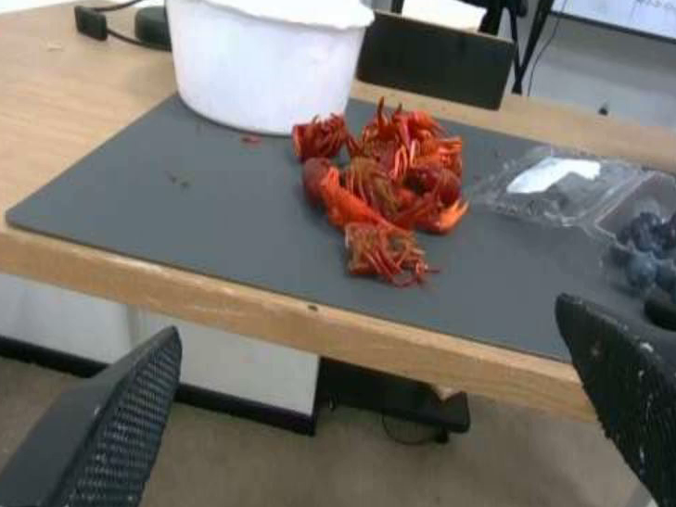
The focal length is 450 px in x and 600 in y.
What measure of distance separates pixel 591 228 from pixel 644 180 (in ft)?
0.294

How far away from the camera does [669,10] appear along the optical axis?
238.8cm

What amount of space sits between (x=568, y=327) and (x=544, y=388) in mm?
153

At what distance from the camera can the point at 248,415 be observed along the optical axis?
3.981ft

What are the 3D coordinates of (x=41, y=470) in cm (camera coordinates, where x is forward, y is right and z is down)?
(7.3, -5.0, 2.8)

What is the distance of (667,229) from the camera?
383mm

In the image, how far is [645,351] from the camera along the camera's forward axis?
0.084 meters

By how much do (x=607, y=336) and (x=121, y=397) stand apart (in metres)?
0.102

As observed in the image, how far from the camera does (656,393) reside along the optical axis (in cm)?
8.0

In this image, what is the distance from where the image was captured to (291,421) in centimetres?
121.0

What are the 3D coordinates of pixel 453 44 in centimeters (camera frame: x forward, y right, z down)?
(67.1, 16.9, -22.9)

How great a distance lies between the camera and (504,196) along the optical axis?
0.405m

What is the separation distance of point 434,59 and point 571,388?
512 mm

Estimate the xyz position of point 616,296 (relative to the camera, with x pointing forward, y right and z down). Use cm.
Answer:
(32.5, 20.1, 2.3)

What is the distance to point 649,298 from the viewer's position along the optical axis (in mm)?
317

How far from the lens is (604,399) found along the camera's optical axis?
3.78 inches
